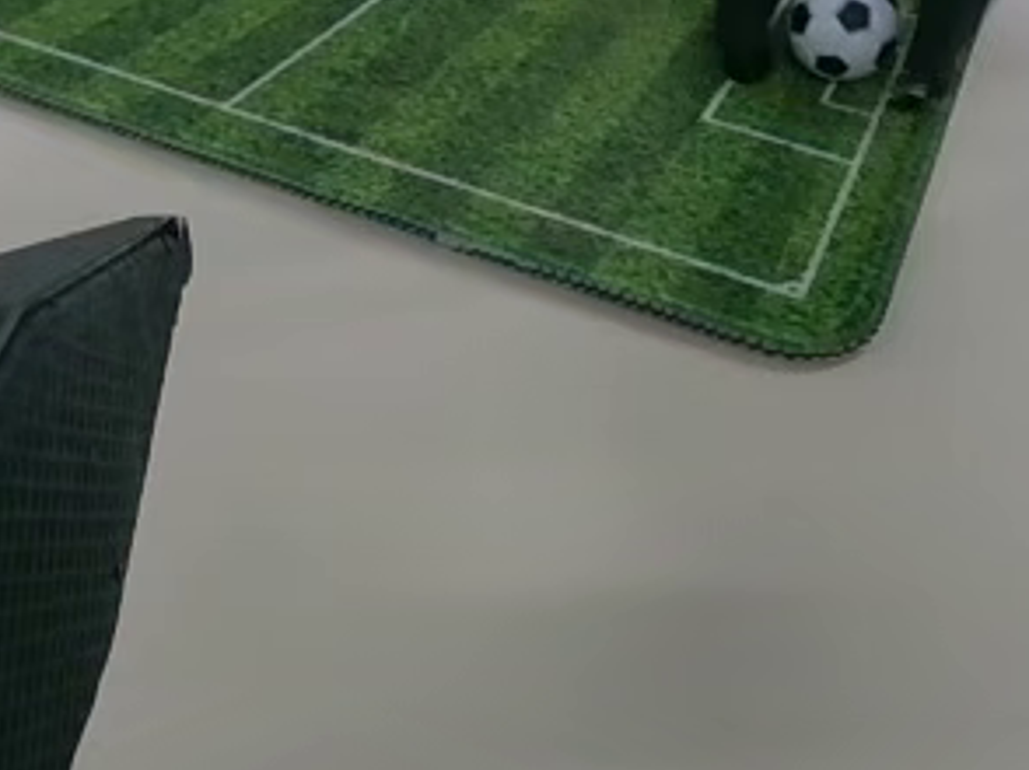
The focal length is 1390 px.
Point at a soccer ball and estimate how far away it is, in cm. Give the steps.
Pixel: (841, 22)
Edge pixels: (789, 24), (897, 24)
Apparent size = 897 - 789 = 108 px
Real size ≈ 2.2 cm
Depth = focal length * real size / apparent size = 1390 * 2.2 / 108 = 28.3 cm
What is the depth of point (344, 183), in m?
0.231
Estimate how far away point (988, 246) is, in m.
0.241
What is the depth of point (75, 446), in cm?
7.9
